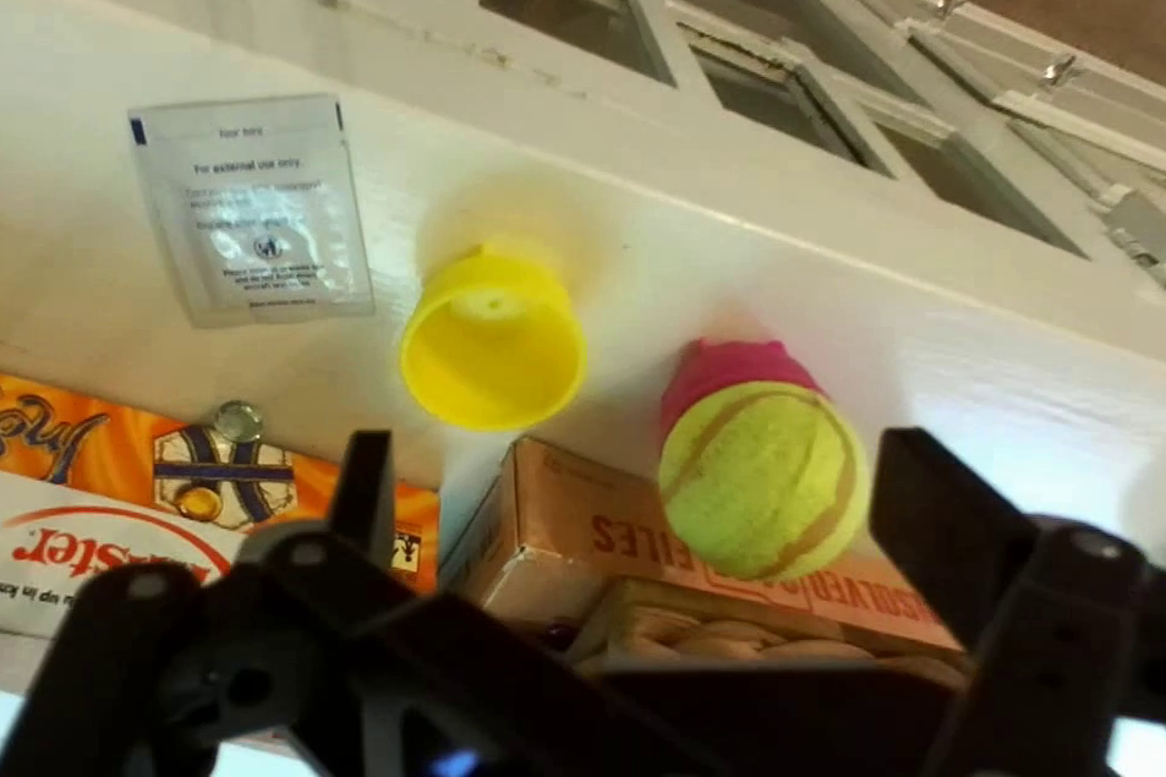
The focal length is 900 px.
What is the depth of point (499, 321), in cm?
29.5
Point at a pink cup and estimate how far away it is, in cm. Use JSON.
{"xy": [726, 370], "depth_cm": 28.8}
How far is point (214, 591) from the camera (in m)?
0.116
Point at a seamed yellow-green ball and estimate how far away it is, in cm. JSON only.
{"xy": [765, 485], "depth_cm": 25.7}
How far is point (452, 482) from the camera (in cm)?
36.0
